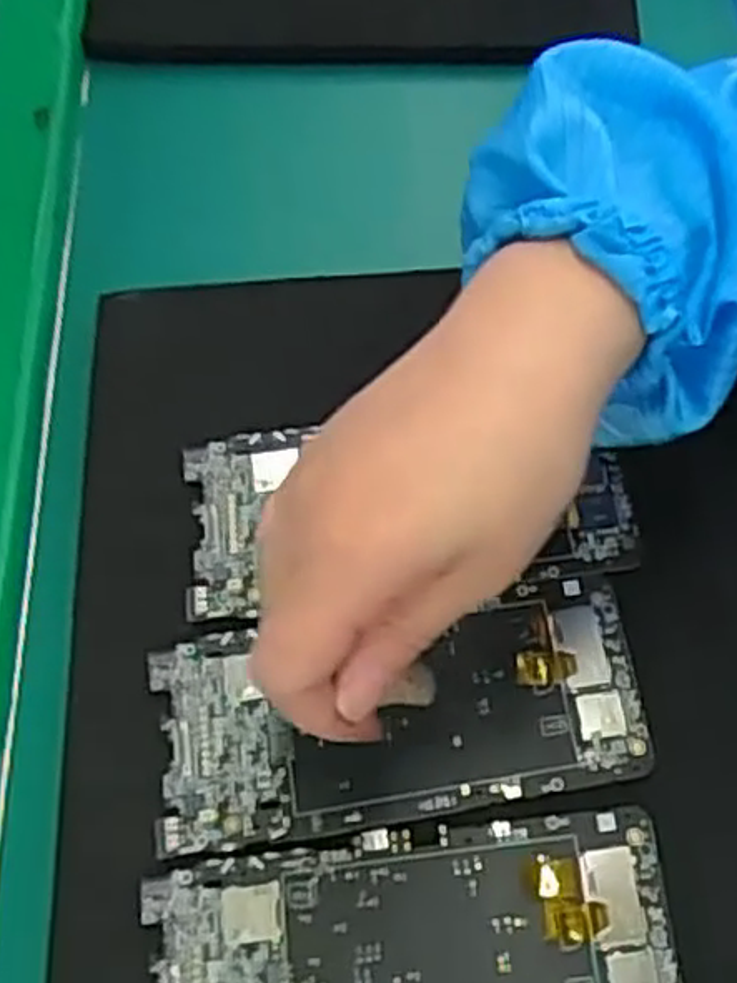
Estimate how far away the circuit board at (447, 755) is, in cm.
35.4
